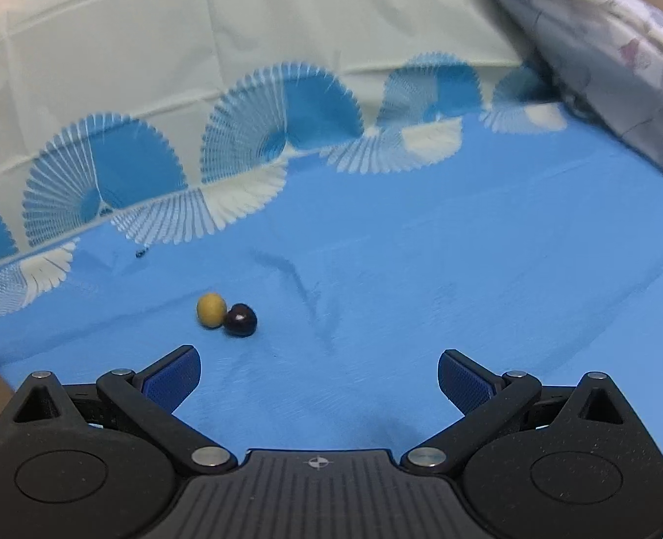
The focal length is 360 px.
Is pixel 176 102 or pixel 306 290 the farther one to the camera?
pixel 176 102

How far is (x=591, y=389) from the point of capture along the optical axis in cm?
7.4

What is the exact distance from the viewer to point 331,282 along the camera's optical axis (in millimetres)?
324

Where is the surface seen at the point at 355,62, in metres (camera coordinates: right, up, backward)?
(0.041, 0.334, -0.528)

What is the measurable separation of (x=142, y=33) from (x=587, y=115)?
0.836 meters

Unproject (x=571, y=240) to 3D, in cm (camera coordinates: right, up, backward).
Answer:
(25.3, 3.0, -32.7)

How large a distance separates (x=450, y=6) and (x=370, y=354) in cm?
66.5

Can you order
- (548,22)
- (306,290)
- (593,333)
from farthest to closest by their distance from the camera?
(548,22)
(306,290)
(593,333)

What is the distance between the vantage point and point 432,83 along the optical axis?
59.6cm

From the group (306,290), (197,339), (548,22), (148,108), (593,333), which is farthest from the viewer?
(548,22)

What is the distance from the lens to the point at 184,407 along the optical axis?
9.42 inches

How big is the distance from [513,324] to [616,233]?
21.2 cm

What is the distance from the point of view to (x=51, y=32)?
0.329m

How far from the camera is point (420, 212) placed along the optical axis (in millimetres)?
396

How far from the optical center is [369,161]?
507 mm

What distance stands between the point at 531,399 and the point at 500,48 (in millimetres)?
783

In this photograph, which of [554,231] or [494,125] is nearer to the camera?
[554,231]

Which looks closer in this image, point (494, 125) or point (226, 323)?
point (226, 323)

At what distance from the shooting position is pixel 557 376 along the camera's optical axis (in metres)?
0.213

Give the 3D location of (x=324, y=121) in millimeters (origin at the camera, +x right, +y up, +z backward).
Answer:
(-10, 234, -547)

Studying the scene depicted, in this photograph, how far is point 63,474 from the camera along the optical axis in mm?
42

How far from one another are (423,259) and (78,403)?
0.301 m

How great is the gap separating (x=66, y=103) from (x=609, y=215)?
74.0 centimetres
